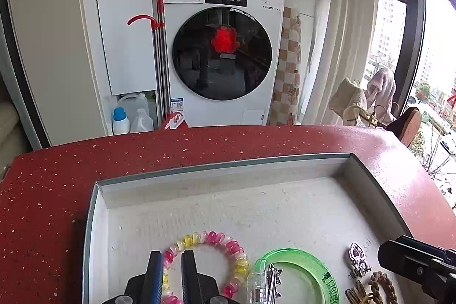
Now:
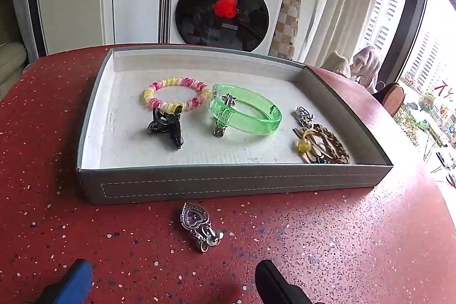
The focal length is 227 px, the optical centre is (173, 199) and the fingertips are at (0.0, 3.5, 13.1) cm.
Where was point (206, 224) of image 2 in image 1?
out of view
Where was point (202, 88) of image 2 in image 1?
[235, 251]
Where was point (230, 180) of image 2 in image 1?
out of view
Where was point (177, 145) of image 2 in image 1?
out of view
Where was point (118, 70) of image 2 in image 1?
[113, 207]
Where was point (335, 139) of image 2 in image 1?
[388, 281]
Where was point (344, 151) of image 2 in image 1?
[395, 302]
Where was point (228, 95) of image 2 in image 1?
[271, 267]
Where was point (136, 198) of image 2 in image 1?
out of view
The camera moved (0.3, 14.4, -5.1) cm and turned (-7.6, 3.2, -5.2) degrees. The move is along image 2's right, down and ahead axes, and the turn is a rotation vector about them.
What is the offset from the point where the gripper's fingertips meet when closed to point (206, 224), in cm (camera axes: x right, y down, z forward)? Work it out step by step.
Same point in image 1: out of view, so can't triangulate
Estimated depth: about 14.0 cm
Right of the camera = (x - centre x) * depth / focal length = (206 - 173) * 14.0 / 227 = 2.0 cm
Down from the camera = (y - centre y) * depth / focal length = (224 - 199) * 14.0 / 227 = 1.5 cm
Offset = (right, down, depth) - fingertips = (2.0, 1.5, 14.0) - (0.0, 3.5, 13.1) = (2.0, -2.0, 0.9) cm
Would the fingertips close on that exact spot? maybe
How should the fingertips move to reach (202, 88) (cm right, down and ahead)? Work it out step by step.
Same point in image 1: (235, 251)
Lens distortion: too large to triangulate
Estimated depth: about 22.7 cm
Right of the camera: about 3.3 cm
Down from the camera: about -12.3 cm
Offset = (right, down, depth) - fingertips = (3.3, -12.3, 22.7) - (0.0, 3.5, 13.1) = (3.3, -15.8, 9.6) cm
Would the fingertips close on that exact spot? no
